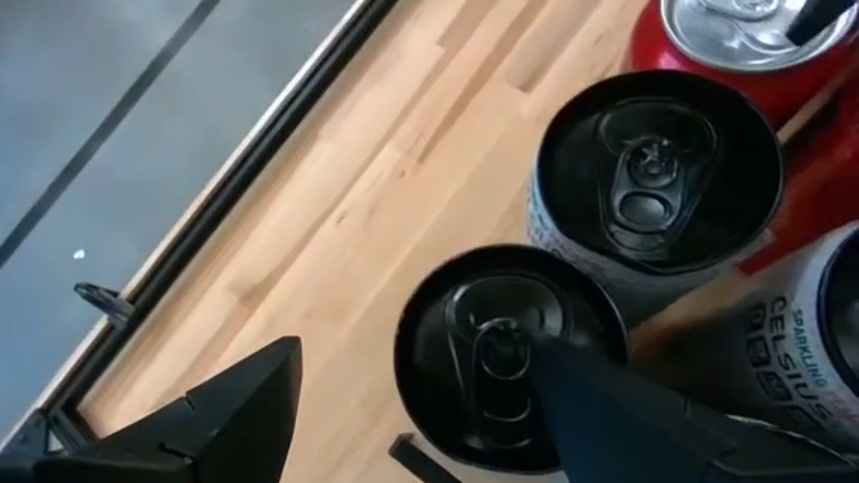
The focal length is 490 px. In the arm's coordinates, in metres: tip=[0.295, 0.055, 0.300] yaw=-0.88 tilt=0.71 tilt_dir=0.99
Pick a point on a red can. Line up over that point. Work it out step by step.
Red can: at (714, 38)
Spot straight below the gripper: (431, 366)
Offset right in the image: about 0.091 m
Offset up in the image: about 0.105 m
Image right, in the arm's axes = (cos(yaw), sin(yaw)) = (cos(-0.88), sin(-0.88)) = (0.637, -0.771)
Image up, in the arm's axes = (-sin(yaw), cos(yaw)) = (0.771, 0.637)
Move = offset right * image right + offset up * image up = 0.091 * (0.637, -0.771) + 0.105 * (0.771, 0.637) = (0.139, -0.003) m
Target = tip + move = (0.295, 0.055) + (0.139, -0.003) = (0.434, 0.052) m
Distance to move = sqrt(0.139^2 + (-0.003)^2) = 0.139 m
Already lined up (within 0.02 m)? 0.139 >= 0.02, so no
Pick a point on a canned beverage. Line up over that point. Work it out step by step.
Canned beverage: at (657, 178)
Spot straight below the gripper: (431, 366)
Offset right in the image: about 0.056 m
Offset up in the image: about 0.042 m
Image right, in the arm's axes = (cos(yaw), sin(yaw)) = (cos(-0.88), sin(-0.88)) = (0.637, -0.771)
Image up, in the arm's axes = (-sin(yaw), cos(yaw)) = (0.771, 0.637)
Move = offset right * image right + offset up * image up = 0.056 * (0.637, -0.771) + 0.042 * (0.771, 0.637) = (0.068, -0.016) m
Target = tip + move = (0.295, 0.055) + (0.068, -0.016) = (0.363, 0.039) m
Distance to move = sqrt(0.068^2 + (-0.016)^2) = 0.070 m
Already lined up (within 0.02 m)? 0.070 >= 0.02, so no
